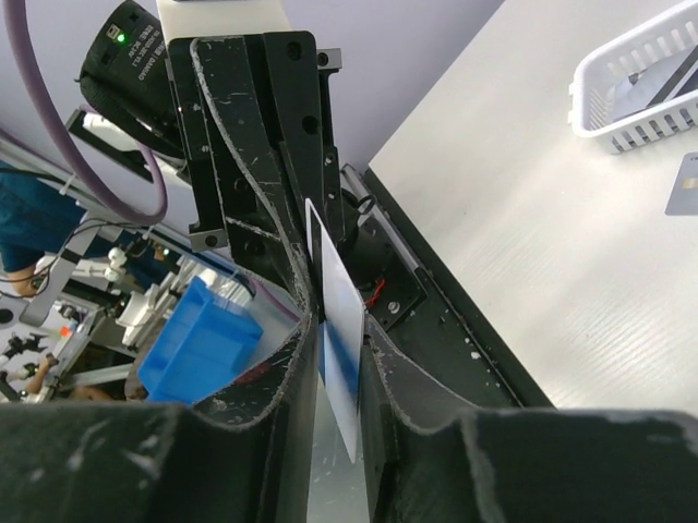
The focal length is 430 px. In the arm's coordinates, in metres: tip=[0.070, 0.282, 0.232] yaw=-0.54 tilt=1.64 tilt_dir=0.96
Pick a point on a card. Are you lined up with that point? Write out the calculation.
Card: at (343, 327)
Going straight down, the gripper lands at: (611, 479)
Offset right in the image ~ 0.007 m, ignoring height (the point only appears left of the landing spot because of the viewpoint)
Offset up in the image ~ -0.008 m, ignoring height (the point only appears above the landing spot because of the viewpoint)
Image right, in the arm's axes = (cos(yaw), sin(yaw)) = (cos(-0.54), sin(-0.54)) = (0.858, -0.514)
Image up, in the arm's axes = (-sin(yaw), cos(yaw)) = (0.514, 0.858)
Move = offset right * image right + offset up * image up = 0.007 * (0.858, -0.514) + (-0.008) * (0.514, 0.858) = (0.002, -0.010) m
Target = tip + move = (0.070, 0.282) + (0.002, -0.010) = (0.072, 0.272) m
Distance to move = sqrt(0.002**2 + (-0.010)**2) = 0.010 m
Lined up (within 0.02 m)? 0.010 < 0.02, so yes
